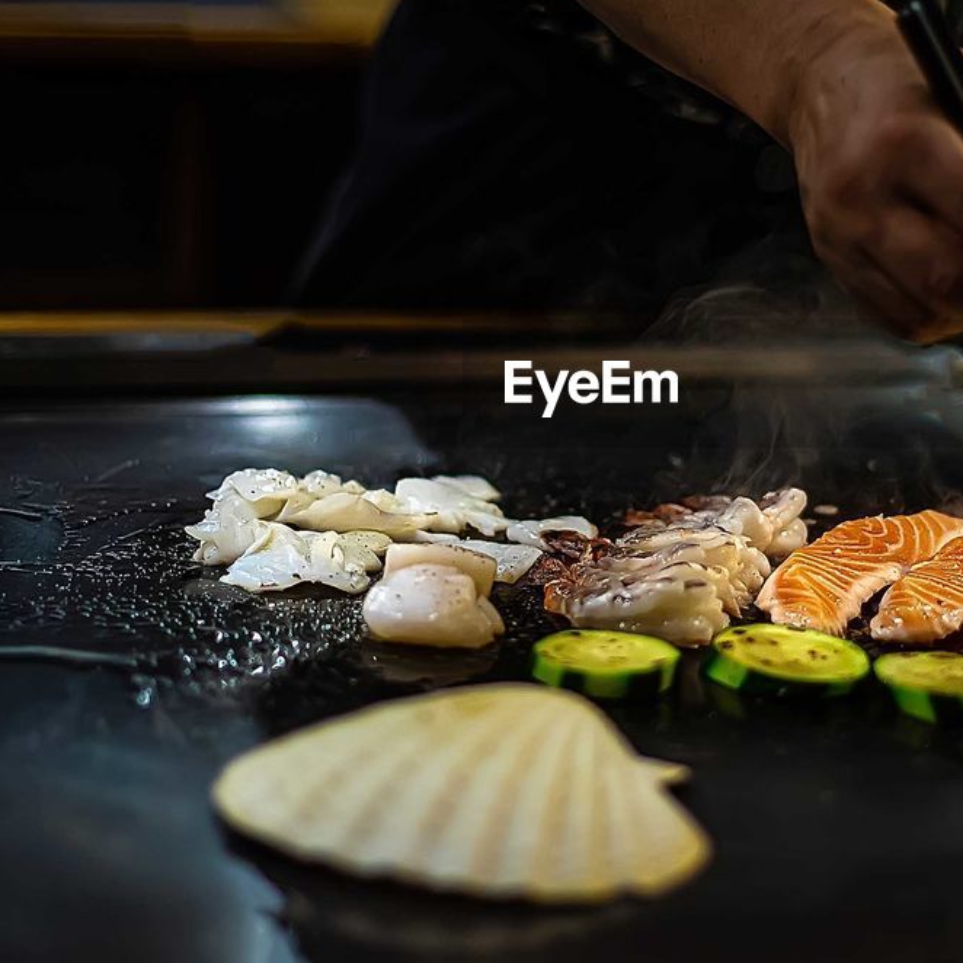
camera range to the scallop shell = 66.0 centimetres.
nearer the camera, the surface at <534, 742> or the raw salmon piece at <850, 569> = The surface at <534, 742>.
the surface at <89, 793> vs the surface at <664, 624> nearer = The surface at <89, 793>.
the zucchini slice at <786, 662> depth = 75.7 centimetres.
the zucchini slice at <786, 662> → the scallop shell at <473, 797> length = 13.4 centimetres.
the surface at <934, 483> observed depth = 97.1 centimetres.
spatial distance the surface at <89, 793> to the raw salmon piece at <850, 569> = 27.9 centimetres.
